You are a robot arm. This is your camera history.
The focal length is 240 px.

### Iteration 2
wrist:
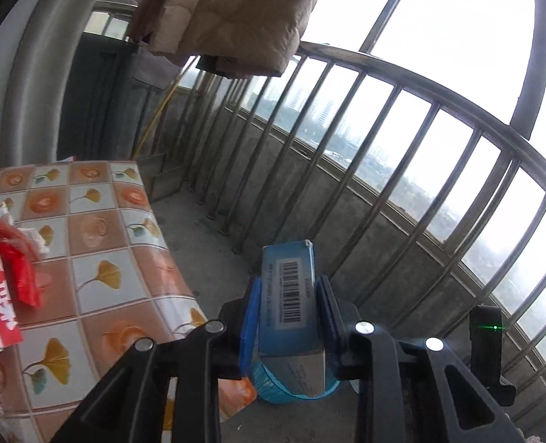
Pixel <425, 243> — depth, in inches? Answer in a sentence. Seen from the camera, pixel <425, 243> lies at a depth of 26.7 inches.
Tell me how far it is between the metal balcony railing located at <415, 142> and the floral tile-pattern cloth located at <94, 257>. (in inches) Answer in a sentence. The real-world distance between the metal balcony railing located at <415, 142> and the floral tile-pattern cloth located at <94, 257> is approximately 30.7 inches.
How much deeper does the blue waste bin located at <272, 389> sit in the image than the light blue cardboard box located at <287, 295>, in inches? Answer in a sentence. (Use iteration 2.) The difference in camera distance, the blue waste bin located at <272, 389> minus the light blue cardboard box located at <287, 295>, is 15.8 inches.
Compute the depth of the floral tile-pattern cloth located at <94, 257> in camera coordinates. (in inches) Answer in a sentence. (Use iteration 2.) Looking through the camera, the floral tile-pattern cloth located at <94, 257> is about 9.8 inches away.

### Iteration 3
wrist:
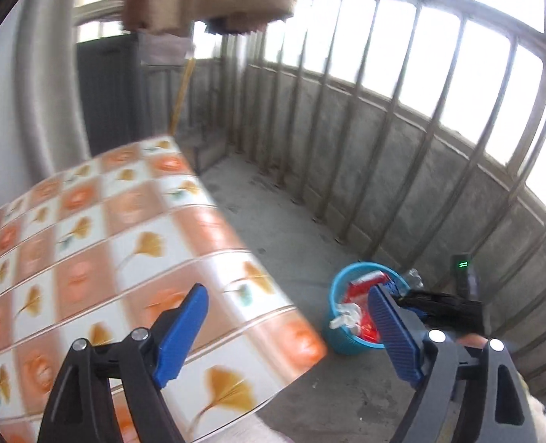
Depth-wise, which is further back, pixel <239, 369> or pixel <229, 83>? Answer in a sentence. Out of pixel <239, 369> and pixel <229, 83>, the one further from the camera is pixel <229, 83>.

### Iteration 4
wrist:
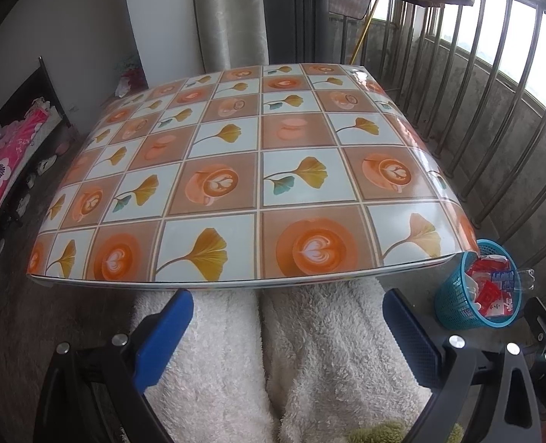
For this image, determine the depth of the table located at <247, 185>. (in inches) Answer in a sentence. The camera sees the table located at <247, 185> at a depth of 9.5 inches.
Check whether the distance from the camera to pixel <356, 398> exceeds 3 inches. Yes.
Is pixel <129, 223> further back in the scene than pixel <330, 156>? No.
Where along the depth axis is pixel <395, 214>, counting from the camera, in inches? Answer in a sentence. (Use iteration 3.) The estimated depth of pixel <395, 214> from the camera is 27.6 inches.
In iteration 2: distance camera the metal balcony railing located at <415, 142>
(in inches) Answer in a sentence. The depth of the metal balcony railing located at <415, 142> is 22.1 inches.
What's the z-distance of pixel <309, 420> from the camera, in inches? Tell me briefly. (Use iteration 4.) Looking through the camera, pixel <309, 420> is about 6.2 inches away.
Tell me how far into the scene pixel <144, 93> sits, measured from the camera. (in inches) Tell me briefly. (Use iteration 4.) From the lens, pixel <144, 93> is about 19.8 inches away.
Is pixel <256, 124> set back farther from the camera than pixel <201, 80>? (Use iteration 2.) No.
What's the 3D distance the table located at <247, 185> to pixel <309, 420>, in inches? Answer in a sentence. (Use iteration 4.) Going straight from the table located at <247, 185> to pixel <309, 420> covers 9.6 inches.
